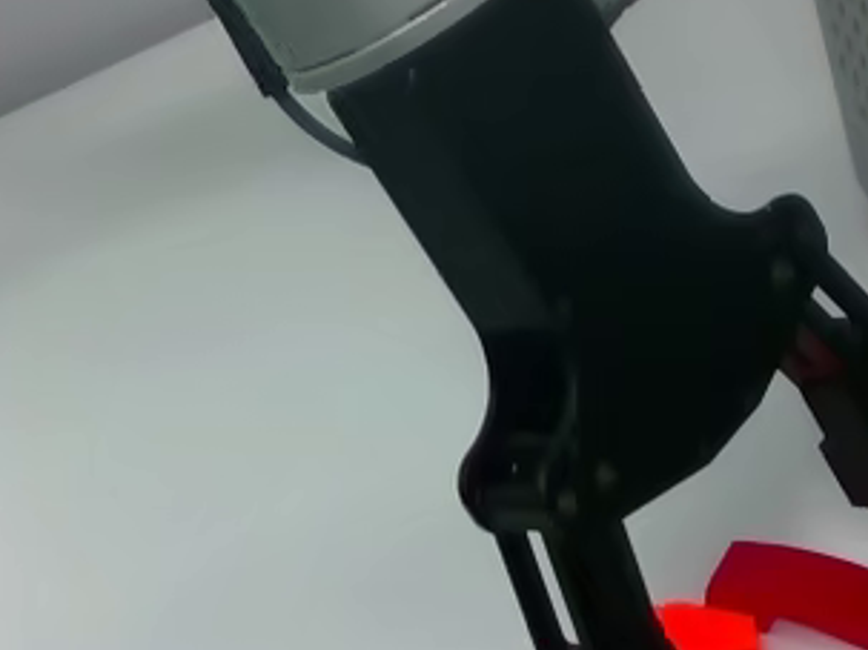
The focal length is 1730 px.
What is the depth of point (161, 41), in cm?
78.5
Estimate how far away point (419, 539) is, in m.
0.473
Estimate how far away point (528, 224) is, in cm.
28.3
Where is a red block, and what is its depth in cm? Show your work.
Location: (863, 608)
Endpoints: (812, 629), (829, 557)
Apparent span = √((829 − 812)² + (629 − 557)²) = 74 px
True span ≈ 1.8 cm
Distance from the camera = focal length × true span ÷ apparent span = 1730 × 1.8 ÷ 74 = 42.1 cm
